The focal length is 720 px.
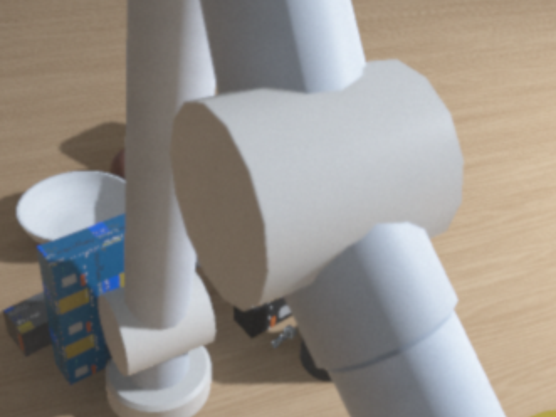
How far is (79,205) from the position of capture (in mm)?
1023

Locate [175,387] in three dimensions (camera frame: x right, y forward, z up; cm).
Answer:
(-10.5, 75.1, -18.3)

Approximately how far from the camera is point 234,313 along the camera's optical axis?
34.17 inches

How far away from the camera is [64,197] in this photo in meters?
1.02

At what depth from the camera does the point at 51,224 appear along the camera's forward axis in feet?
3.25

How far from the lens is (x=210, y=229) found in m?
0.29

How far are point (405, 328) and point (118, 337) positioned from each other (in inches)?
18.61

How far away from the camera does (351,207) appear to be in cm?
25.8

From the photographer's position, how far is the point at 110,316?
0.70 m

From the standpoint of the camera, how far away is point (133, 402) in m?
0.73

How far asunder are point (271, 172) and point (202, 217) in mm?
58

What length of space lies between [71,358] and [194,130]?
559 millimetres

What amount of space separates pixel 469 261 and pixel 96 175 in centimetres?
53.8

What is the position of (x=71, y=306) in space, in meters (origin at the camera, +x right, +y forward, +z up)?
(-0.206, 0.727, -0.097)

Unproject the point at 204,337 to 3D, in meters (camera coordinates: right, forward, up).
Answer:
(-0.073, 0.718, -0.126)

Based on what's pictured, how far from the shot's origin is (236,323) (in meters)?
0.87
